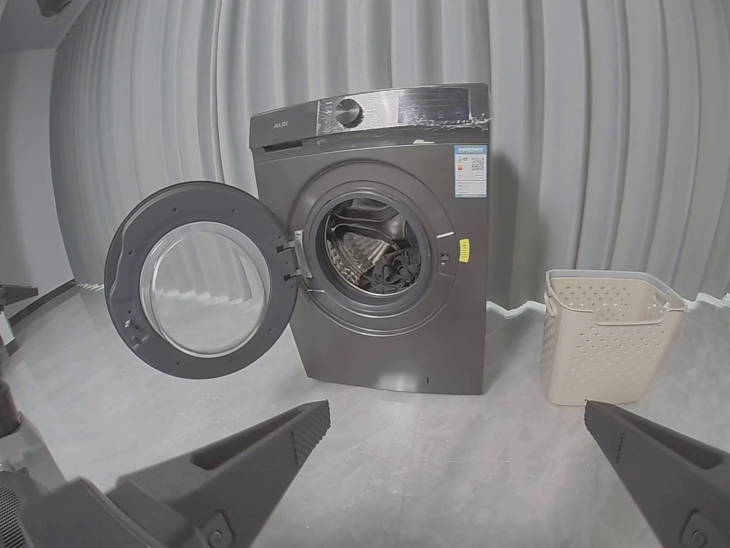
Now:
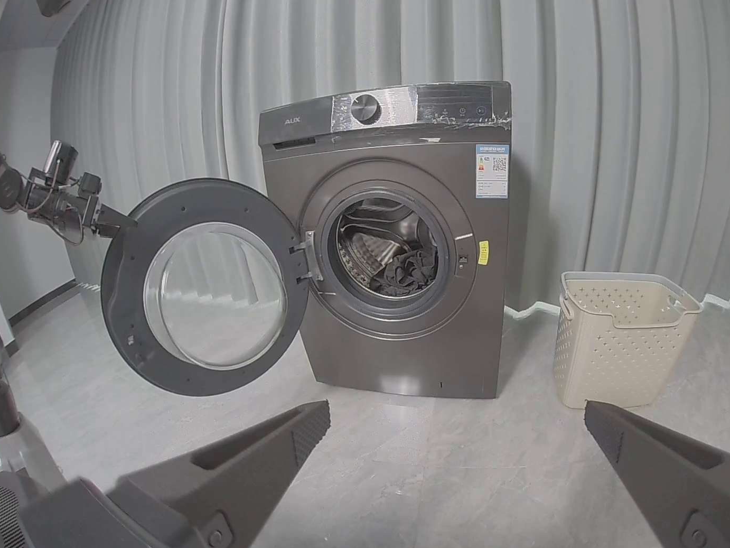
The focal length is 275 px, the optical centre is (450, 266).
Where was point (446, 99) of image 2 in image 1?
[425, 102]
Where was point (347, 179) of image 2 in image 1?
[332, 181]
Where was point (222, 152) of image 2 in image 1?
[217, 155]
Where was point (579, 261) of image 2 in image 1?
[569, 259]
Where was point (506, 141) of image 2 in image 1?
[484, 142]
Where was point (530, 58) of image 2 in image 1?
[517, 59]
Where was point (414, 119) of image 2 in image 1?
[395, 122]
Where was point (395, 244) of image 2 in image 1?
[385, 244]
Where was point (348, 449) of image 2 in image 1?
[336, 442]
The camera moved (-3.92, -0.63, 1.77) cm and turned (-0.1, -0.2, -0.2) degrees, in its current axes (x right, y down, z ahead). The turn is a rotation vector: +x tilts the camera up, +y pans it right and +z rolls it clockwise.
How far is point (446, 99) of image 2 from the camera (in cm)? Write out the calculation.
Same point in image 1: (425, 102)
Lens distortion: too large to triangulate
Estimated depth ~ 49.5 cm
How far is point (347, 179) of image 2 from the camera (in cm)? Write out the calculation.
Same point in image 1: (332, 181)
Lens distortion: too large to triangulate
Estimated depth ~ 58.2 cm
